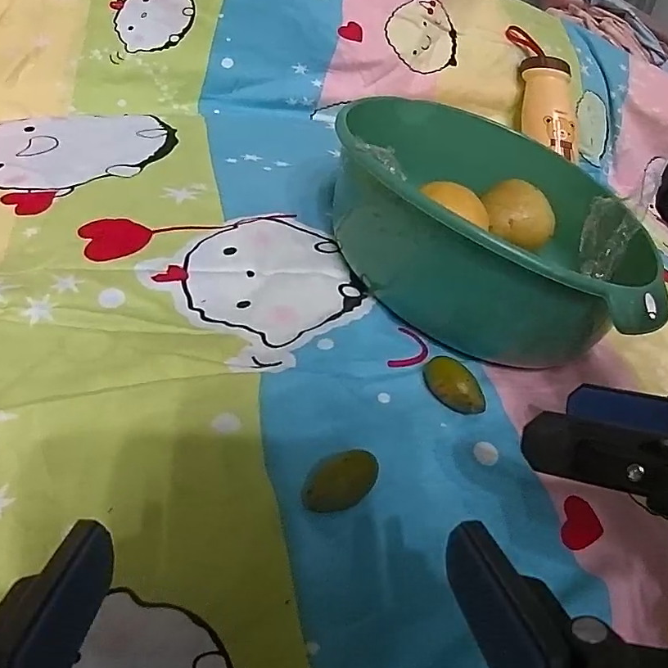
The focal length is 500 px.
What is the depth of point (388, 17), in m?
0.405
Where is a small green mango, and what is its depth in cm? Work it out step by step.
Pixel: (340, 478)
Edge pixels: (331, 456), (348, 509)
Apparent span = √((348 - 331)² + (509 - 456)²) = 56 px
True span ≈ 2.0 cm
Depth = focal length × true span / apparent span = 500 × 2.0 / 56 = 17.9 cm
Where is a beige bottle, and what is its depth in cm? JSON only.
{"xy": [545, 75], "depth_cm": 43.0}
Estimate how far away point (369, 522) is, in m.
0.175
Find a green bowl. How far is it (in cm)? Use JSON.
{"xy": [504, 304], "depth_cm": 20.2}
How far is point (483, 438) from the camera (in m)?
0.212
